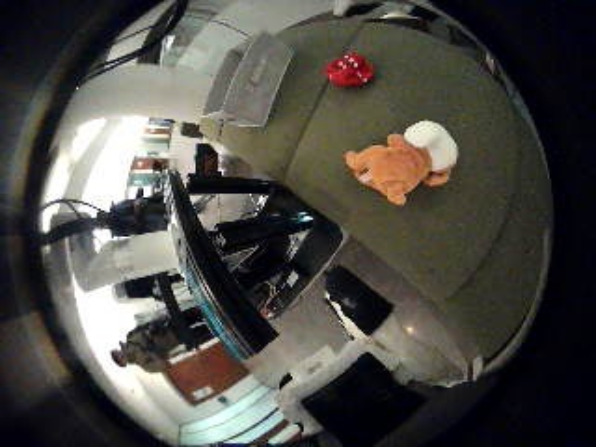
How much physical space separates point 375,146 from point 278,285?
666 millimetres

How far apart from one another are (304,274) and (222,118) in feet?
2.244

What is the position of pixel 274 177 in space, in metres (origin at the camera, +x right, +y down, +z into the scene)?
(-0.070, -0.141, 0.458)

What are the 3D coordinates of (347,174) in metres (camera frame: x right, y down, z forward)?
(0.122, -0.106, 0.306)

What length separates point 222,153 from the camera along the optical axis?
61.58 inches

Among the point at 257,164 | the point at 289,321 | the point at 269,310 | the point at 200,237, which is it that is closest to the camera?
the point at 200,237

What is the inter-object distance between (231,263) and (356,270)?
723 mm

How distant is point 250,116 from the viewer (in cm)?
37.1

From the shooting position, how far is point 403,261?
9.92 inches

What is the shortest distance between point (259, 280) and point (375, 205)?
43.0cm

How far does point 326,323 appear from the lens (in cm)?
90.1

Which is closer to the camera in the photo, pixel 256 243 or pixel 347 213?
pixel 256 243

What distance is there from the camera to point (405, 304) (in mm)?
588

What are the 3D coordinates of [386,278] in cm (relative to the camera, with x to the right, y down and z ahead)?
(51.1, 33.1, 66.0)

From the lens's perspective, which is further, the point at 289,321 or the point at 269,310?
the point at 289,321

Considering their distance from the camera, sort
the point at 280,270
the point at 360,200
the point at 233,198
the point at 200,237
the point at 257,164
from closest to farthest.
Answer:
the point at 200,237 < the point at 360,200 < the point at 257,164 < the point at 280,270 < the point at 233,198

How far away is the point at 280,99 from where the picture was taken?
38.3 cm

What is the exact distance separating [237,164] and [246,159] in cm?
100.6

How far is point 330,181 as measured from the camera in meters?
0.334

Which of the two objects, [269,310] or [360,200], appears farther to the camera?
[269,310]

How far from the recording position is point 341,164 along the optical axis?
0.310 m

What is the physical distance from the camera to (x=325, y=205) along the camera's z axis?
0.356 metres

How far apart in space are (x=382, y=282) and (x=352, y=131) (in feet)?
2.556
